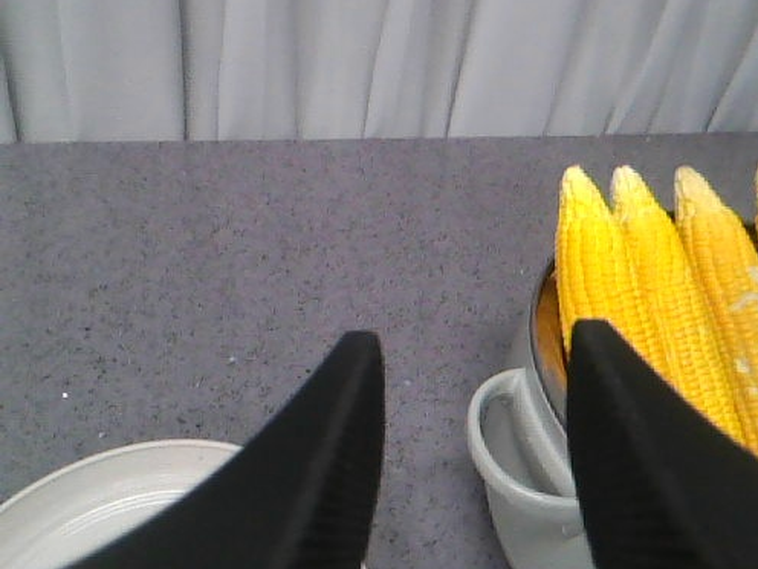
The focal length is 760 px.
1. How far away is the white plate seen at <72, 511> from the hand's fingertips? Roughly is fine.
35 cm
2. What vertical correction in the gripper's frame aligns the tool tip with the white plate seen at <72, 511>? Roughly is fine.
22 cm down
